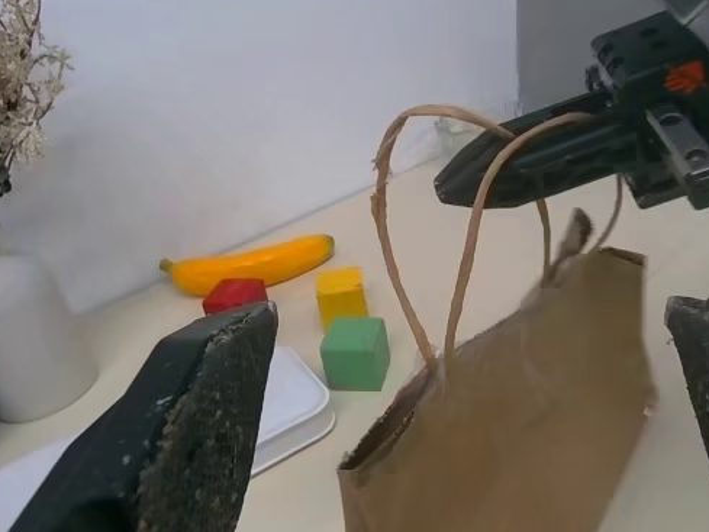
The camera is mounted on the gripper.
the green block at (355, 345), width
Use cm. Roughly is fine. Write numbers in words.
Five centimetres
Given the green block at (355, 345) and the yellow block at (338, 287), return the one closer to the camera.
The green block
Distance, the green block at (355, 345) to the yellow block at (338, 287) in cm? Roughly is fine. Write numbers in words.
Nine centimetres
